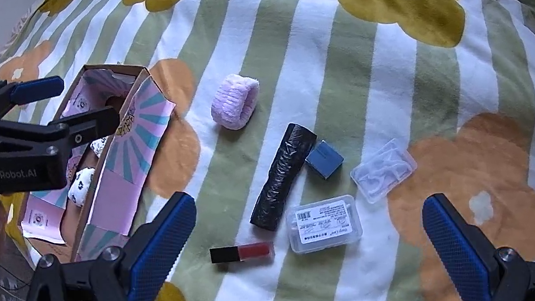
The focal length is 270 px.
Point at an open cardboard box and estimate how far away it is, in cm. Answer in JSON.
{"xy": [130, 152], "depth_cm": 32.3}
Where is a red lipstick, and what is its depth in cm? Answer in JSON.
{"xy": [242, 253], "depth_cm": 30.2}
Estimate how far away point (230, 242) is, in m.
0.324
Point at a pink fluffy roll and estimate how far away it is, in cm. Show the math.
Position in the image: (235, 101)
Edge pixels: (225, 128), (242, 77)
Size in pixels = √((242 - 225)² + (128 - 77)²) = 54 px
Actual size ≈ 7.8 cm
Distance from the camera = focal length · actual size / size in pixels = 270 · 7.8 / 54 = 39.0 cm
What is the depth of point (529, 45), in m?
0.348
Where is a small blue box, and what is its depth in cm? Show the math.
Position in the image: (324, 159)
Edge pixels: (312, 149), (335, 170)
Size in pixels = √((335 - 312)² + (170 - 149)²) = 31 px
Actual size ≈ 4.1 cm
Distance from the camera = focal length · actual size / size in pixels = 270 · 4.1 / 31 = 35.7 cm
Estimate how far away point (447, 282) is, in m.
0.263
